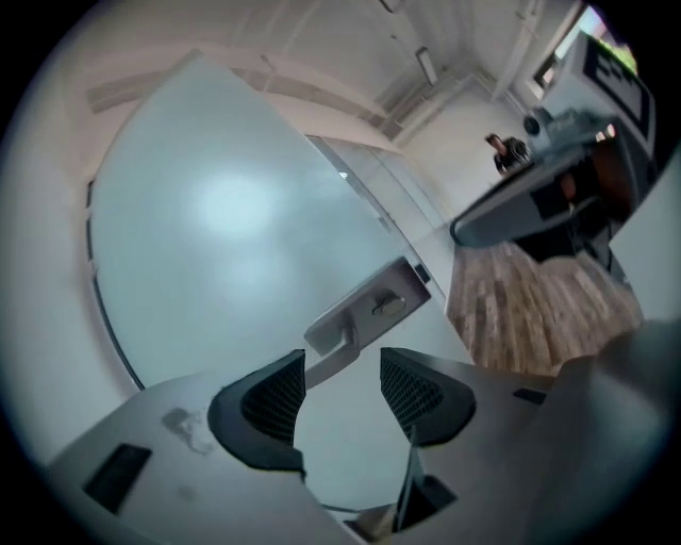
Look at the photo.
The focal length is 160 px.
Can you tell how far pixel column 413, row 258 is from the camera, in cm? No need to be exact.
151 cm.
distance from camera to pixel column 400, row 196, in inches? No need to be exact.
80 in.
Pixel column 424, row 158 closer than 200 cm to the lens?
No.
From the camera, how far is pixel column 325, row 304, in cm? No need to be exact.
21 cm.
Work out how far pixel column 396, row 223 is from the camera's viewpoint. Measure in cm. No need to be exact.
160 cm.
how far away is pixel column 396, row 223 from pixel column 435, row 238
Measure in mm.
1017 mm.
